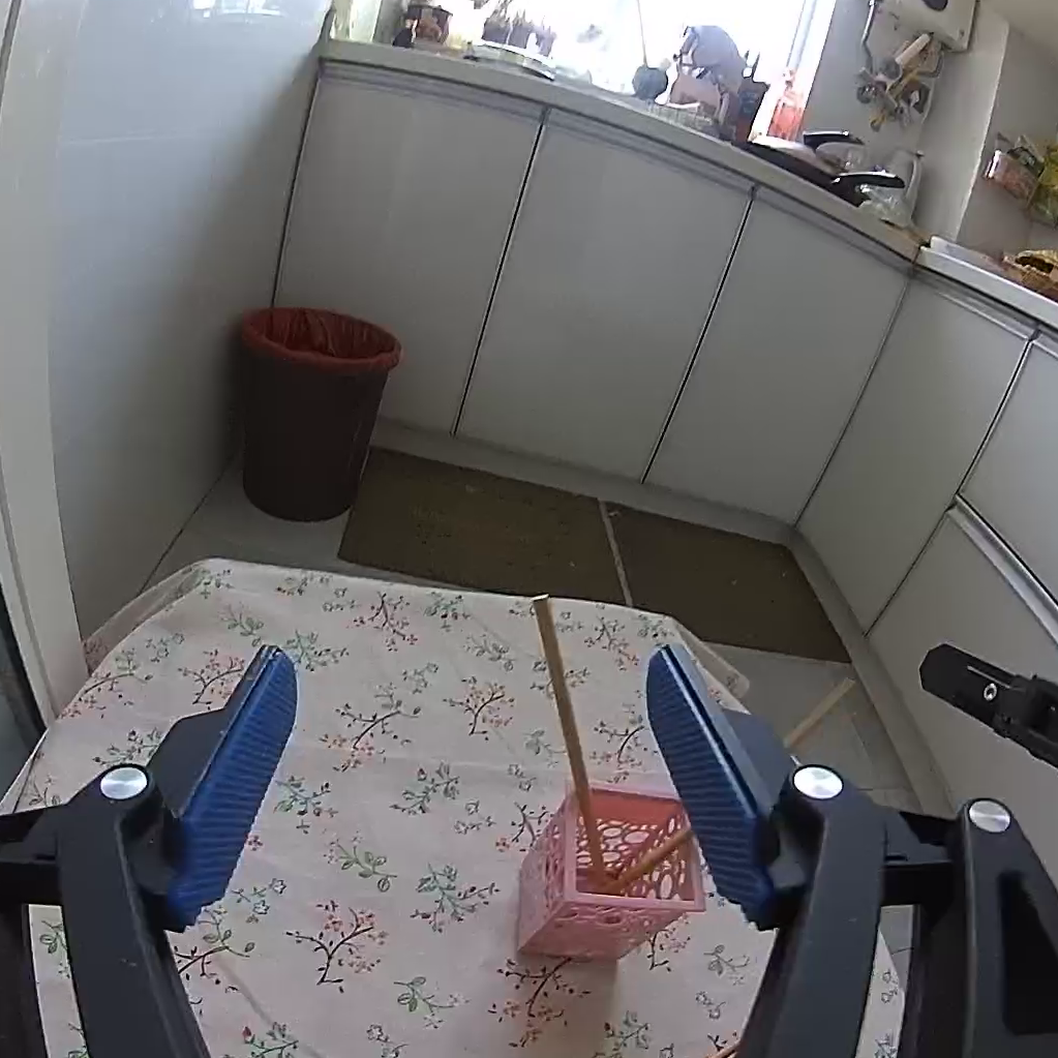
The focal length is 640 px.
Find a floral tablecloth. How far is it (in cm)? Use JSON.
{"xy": [371, 732], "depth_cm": 42.4}
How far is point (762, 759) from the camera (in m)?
0.091
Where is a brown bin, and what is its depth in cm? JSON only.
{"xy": [315, 411], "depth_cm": 92.3}
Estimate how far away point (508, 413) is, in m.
1.227
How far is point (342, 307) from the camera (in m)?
1.118
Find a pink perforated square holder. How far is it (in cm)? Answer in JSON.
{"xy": [615, 875], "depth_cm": 30.9}
